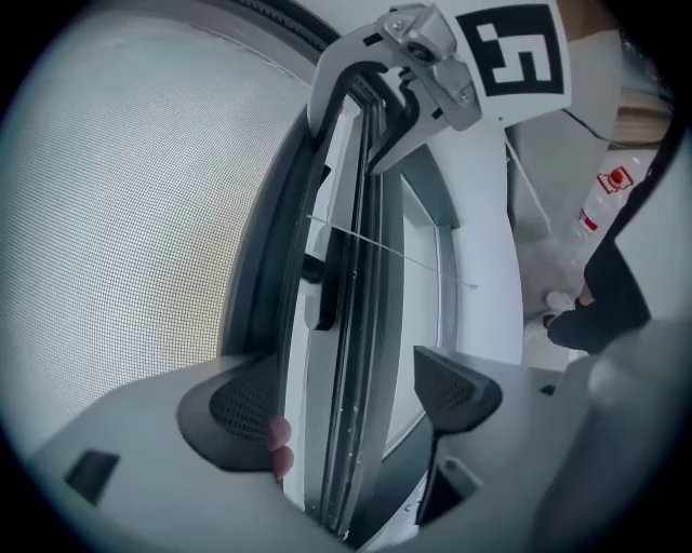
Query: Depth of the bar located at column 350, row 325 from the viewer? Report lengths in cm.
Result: approximately 15.5 centimetres
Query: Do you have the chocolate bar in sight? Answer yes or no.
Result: no
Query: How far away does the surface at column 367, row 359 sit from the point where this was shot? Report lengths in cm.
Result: approximately 14.6 centimetres
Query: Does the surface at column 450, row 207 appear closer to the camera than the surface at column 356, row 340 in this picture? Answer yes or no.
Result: no
